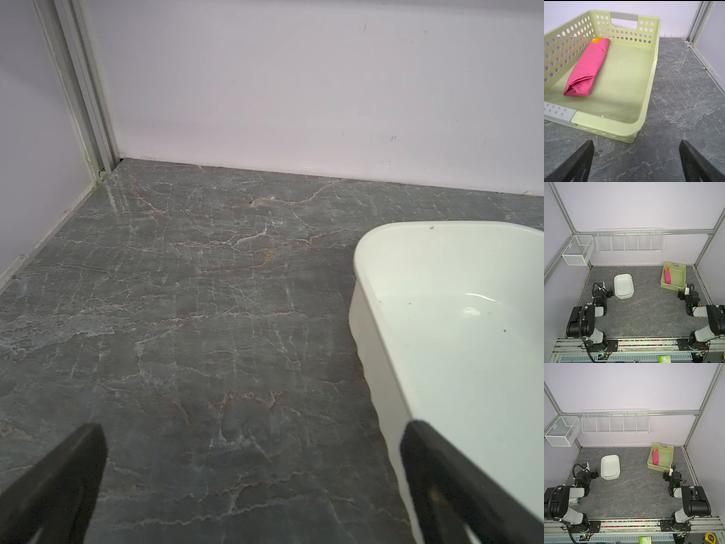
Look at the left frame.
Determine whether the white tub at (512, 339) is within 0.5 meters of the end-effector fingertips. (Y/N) Y.
